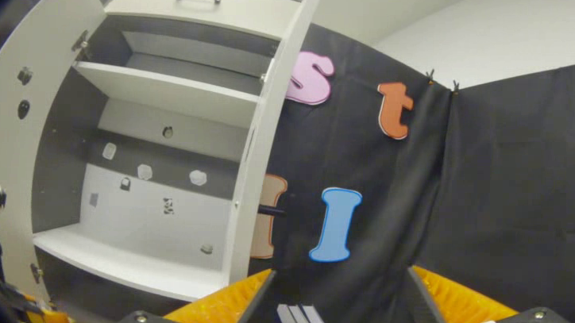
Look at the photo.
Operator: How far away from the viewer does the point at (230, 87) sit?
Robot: ~28.5 inches
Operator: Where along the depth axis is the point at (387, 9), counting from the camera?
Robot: ~55.6 inches
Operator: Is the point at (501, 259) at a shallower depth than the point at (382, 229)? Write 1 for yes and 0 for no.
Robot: 1
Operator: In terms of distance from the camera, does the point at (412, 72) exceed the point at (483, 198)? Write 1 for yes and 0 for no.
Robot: 1
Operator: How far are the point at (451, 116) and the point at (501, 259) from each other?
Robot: ~27.6 inches
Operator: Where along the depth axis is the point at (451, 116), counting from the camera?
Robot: ~35.6 inches
